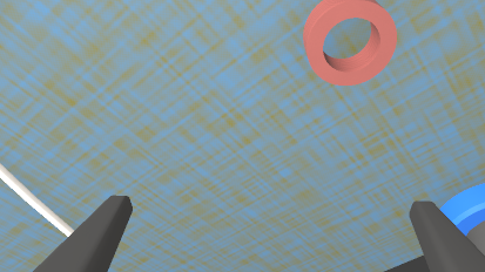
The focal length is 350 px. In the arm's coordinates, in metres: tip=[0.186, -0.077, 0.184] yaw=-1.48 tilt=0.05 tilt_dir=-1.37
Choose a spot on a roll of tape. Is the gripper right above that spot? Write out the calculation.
Roll of tape: pixel (366, 56)
Going straight down, the gripper lands at: (263, 54)
Error right in the picture: about 0.061 m
Error up in the picture: about 0.001 m
Picture right, in the arm's axes = (cos(yaw), sin(yaw)) = (cos(-1.48), sin(-1.48)) = (0.091, -0.996)
Picture up, in the arm's axes = (-sin(yaw), cos(yaw)) = (0.996, 0.091)
Move = error right * picture right + error up * picture up = 0.061 * (0.091, -0.996) + 0.001 * (0.996, 0.091) = (0.007, -0.061) m
New position = tip + move = (0.186, -0.077) + (0.007, -0.061) = (0.193, -0.138) m
Length of the move = sqrt(0.007^2 + (-0.061)^2) = 0.061 m
Lined up (within 0.02 m)? 0.061 >= 0.02, so no
